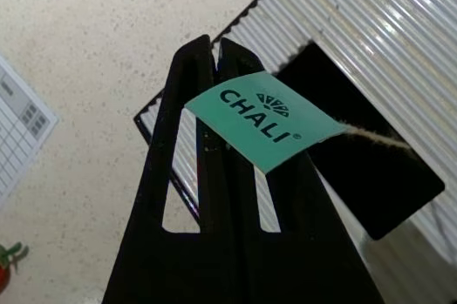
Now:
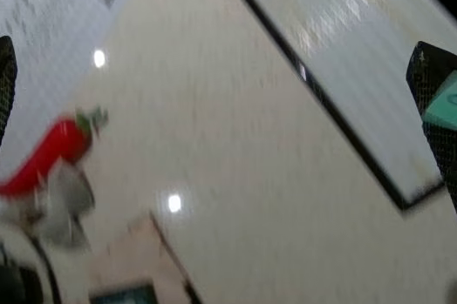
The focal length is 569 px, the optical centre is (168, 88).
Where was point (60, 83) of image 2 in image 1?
out of view
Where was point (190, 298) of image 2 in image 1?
out of view
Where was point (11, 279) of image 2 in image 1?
out of view
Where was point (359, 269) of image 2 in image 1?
out of view
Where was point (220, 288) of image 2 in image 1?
out of view
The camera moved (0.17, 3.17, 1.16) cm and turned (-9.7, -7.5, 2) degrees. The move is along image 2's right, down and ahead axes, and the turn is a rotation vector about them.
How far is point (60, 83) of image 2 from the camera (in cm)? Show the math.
Same point in image 1: out of view, so can't triangulate
Depth ≈ 53.1 cm
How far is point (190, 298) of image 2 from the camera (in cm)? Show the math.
Same point in image 1: out of view, so can't triangulate
Depth ≈ 42.3 cm
